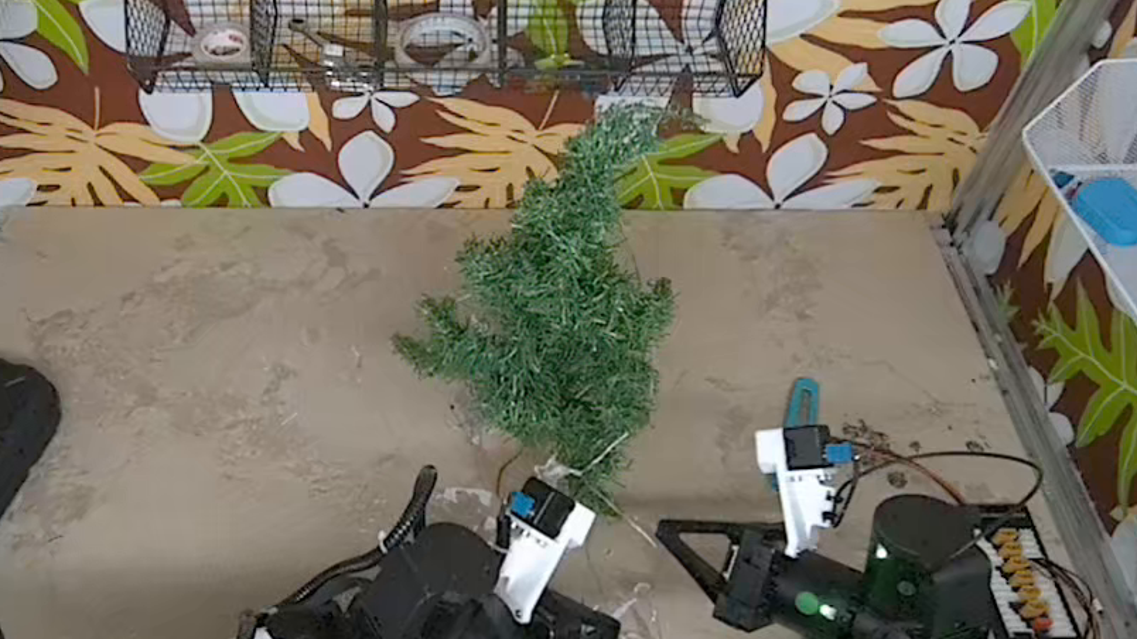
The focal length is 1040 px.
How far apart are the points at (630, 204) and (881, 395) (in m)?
0.368
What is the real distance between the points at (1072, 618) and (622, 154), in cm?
60.3
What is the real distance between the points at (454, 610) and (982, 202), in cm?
94.8
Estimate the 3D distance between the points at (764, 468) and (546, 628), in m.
0.200
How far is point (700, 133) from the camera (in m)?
1.188
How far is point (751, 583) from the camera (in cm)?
70.9
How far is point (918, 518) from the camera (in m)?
0.648
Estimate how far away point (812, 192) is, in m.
1.253
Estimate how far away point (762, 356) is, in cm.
111.3
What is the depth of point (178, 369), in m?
1.104
